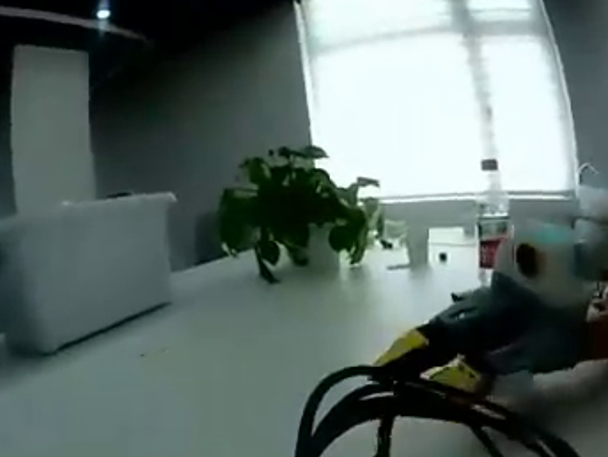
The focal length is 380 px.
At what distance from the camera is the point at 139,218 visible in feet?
2.196

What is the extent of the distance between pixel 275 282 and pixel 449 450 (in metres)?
0.668

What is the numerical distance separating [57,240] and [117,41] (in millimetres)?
3424

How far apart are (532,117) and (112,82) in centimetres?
395.3

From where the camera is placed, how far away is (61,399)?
33.4cm

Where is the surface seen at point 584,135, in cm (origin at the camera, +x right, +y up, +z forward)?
(164.3, 65.2, 172.9)

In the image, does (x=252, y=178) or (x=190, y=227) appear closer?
(x=252, y=178)

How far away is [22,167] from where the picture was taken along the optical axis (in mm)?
2057

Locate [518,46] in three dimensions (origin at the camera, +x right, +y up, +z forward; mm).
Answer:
(1317, 1219, 1879)

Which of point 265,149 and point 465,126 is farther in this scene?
point 265,149

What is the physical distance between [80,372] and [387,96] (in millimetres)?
2373

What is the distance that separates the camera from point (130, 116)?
11.418ft

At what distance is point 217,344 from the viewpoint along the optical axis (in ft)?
1.573

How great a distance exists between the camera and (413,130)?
228.9 centimetres

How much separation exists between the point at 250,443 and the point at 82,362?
13.80 inches

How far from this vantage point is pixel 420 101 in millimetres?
2246

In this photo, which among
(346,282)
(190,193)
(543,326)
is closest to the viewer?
(543,326)

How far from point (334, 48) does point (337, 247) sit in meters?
2.106

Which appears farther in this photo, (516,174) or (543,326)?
(516,174)

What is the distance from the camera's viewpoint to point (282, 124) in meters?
2.688

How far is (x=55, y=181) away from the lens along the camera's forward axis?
230.1cm

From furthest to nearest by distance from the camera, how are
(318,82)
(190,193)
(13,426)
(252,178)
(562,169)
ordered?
(190,193) > (318,82) > (562,169) > (252,178) > (13,426)

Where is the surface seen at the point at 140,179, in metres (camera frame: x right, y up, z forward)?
(-1.590, 0.533, 3.438)
